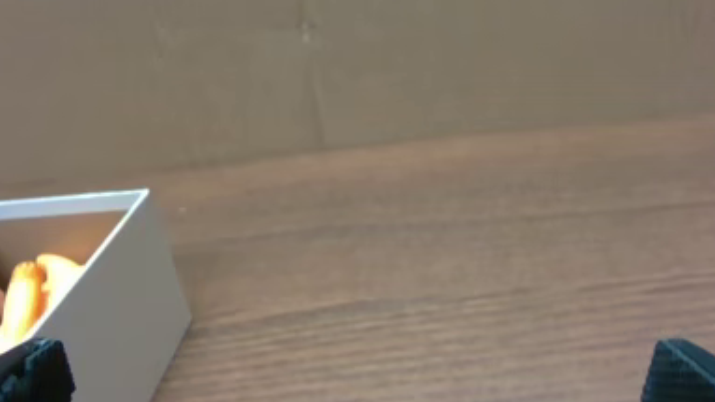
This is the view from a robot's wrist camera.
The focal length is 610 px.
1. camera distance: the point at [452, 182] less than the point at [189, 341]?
No
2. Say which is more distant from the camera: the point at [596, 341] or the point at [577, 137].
The point at [577, 137]
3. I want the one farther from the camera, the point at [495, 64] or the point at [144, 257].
The point at [495, 64]
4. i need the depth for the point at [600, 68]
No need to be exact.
Around 0.58 meters
